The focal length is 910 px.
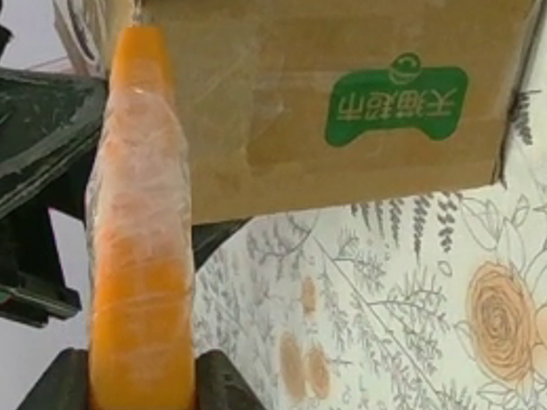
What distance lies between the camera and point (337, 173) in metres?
0.28

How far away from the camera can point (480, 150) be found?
0.969 feet

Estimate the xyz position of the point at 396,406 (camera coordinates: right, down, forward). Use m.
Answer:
(0.050, 0.085, 0.386)

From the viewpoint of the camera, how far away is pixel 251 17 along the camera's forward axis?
0.24 metres

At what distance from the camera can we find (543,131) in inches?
11.01

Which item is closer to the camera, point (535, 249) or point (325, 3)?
point (325, 3)

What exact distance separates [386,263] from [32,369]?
0.53 m

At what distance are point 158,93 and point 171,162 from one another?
0.090ft

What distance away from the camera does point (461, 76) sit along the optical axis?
0.28 m

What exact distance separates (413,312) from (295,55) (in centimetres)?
14.7

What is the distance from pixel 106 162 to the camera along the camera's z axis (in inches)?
6.36

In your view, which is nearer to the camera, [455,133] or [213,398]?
[213,398]

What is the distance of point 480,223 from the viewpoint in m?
0.31

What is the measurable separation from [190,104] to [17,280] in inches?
3.79

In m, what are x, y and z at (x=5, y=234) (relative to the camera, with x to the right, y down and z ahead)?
(-0.092, 0.010, 0.302)

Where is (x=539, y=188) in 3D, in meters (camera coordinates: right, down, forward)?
(0.077, -0.004, 0.283)

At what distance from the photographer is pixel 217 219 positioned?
28.4 centimetres

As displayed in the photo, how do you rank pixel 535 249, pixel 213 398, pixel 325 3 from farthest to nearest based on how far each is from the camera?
1. pixel 535 249
2. pixel 325 3
3. pixel 213 398

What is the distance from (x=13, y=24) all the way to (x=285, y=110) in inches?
23.85

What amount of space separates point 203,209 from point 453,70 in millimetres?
83

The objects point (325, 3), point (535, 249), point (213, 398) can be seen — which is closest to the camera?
point (213, 398)

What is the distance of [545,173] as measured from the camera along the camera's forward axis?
0.28m
